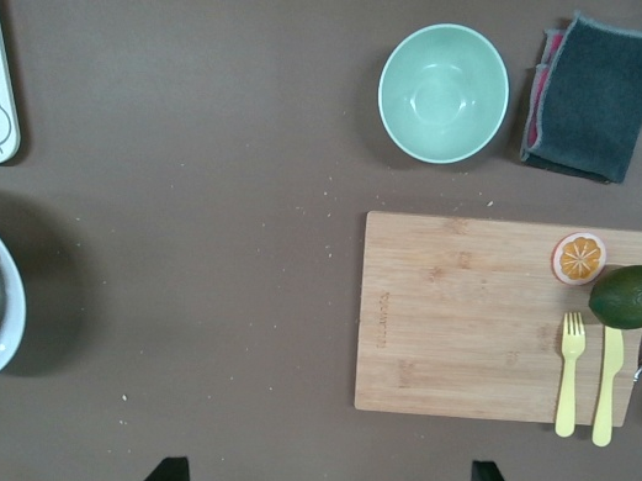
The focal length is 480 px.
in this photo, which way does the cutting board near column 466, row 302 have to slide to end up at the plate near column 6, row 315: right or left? left
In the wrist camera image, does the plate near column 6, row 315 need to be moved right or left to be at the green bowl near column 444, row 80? right
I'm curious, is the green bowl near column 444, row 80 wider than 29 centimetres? no
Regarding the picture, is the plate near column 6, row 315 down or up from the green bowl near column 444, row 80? down
